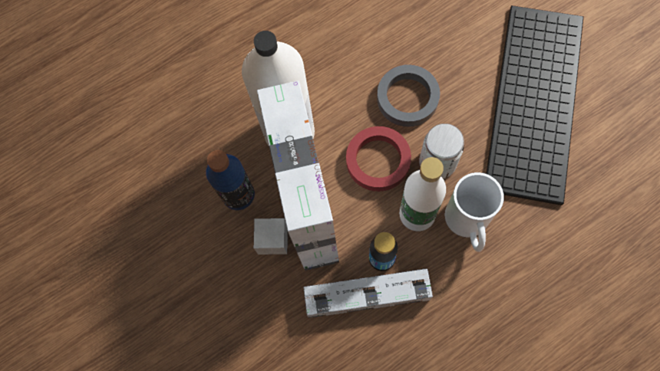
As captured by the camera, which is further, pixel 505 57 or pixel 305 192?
pixel 505 57

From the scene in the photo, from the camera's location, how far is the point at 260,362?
1.03m

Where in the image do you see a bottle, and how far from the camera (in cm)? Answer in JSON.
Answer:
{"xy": [229, 180], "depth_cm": 98.7}

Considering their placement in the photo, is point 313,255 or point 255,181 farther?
point 255,181

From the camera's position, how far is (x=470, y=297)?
41.36 inches

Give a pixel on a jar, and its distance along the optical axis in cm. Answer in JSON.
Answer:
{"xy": [443, 146], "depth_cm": 102.2}

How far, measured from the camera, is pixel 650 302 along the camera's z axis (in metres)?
1.04

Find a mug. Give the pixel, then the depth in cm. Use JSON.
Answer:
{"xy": [476, 203], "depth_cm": 109.3}

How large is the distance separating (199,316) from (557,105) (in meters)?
0.70

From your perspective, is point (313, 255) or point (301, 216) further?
point (313, 255)

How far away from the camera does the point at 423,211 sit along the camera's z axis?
97.1cm

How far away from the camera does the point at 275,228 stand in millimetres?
1050

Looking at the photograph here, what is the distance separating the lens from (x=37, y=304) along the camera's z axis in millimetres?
1077

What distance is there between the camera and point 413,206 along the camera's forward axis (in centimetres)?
96.8

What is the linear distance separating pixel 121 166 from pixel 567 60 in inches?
31.51

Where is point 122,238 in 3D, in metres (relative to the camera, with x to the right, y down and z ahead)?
(-0.349, 0.088, 1.106)

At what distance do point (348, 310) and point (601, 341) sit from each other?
0.40 metres

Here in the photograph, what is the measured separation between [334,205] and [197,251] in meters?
0.24

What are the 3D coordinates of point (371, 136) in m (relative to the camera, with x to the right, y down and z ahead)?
(0.070, -0.084, 1.116)

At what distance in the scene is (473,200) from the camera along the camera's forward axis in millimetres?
1095
